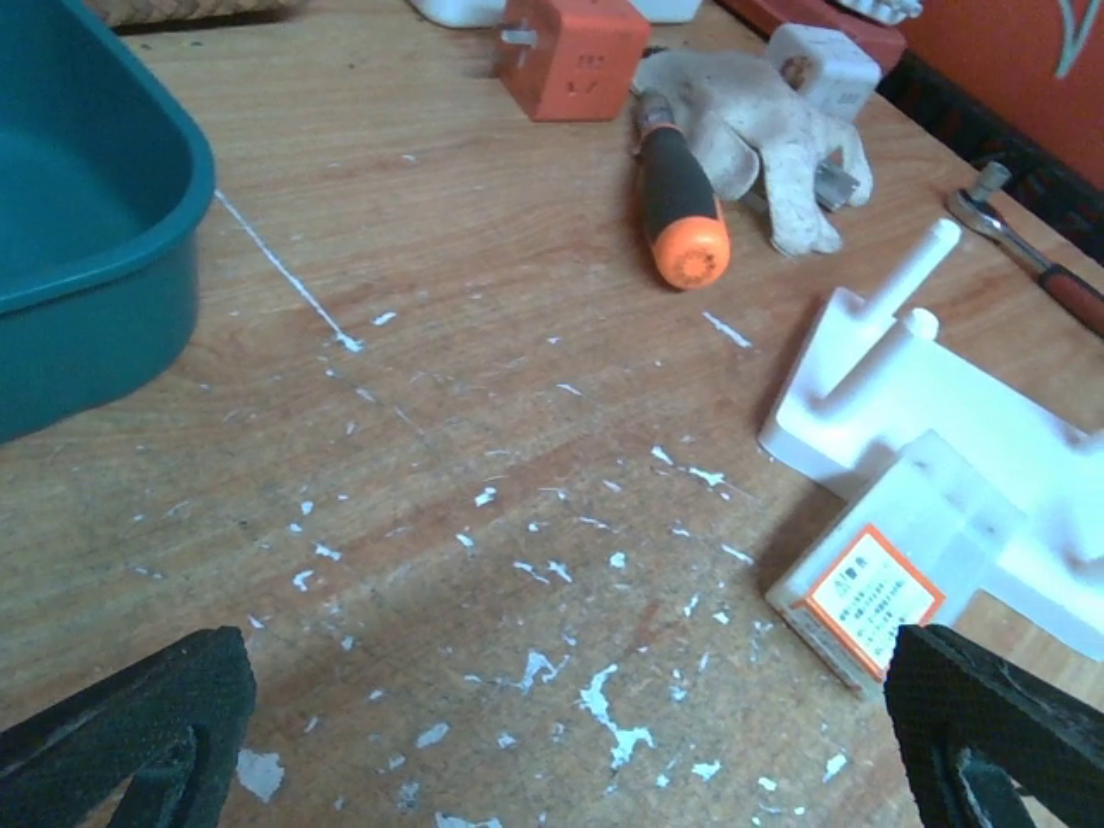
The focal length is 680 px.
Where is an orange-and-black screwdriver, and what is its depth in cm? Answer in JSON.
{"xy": [683, 219], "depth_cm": 29.8}
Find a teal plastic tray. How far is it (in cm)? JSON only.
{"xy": [106, 163], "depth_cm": 23.9}
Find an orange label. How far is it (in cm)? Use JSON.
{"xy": [871, 590], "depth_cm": 22.2}
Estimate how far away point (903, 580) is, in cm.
22.5
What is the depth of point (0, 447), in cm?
18.9
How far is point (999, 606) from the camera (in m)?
0.264
